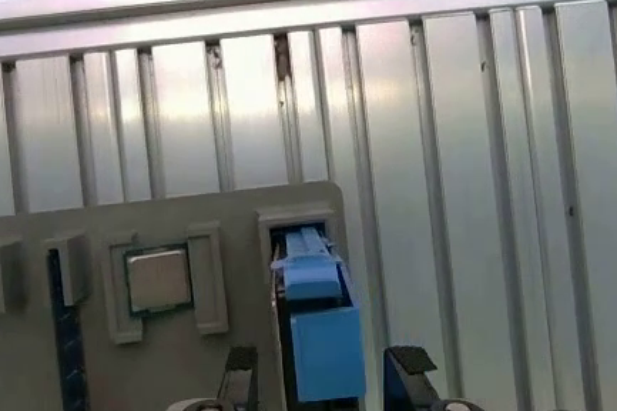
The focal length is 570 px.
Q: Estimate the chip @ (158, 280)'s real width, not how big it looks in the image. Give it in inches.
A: 1.3 in.
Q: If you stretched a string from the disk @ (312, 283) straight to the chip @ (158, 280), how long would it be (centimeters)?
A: 16.5 cm.
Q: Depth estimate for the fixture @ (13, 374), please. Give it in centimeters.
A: 31.6 cm.
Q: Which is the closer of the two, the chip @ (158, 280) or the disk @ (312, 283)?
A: The disk.
